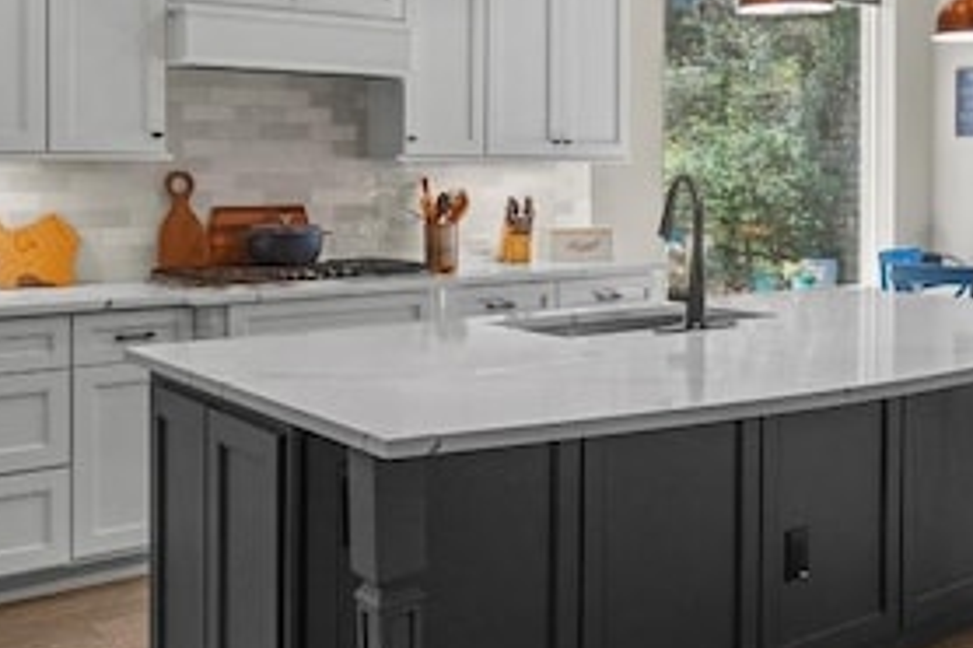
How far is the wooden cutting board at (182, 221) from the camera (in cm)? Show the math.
Endpoints: (181, 169), (181, 273)
Physical span ≈ 36.7 cm
Apparent span = 273 - 169 = 104 px
Focal length ≈ 1330 px
Distance from the camera = focal length × physical span / apparent span = 1330 × 36.7 / 104 = 469.3 cm
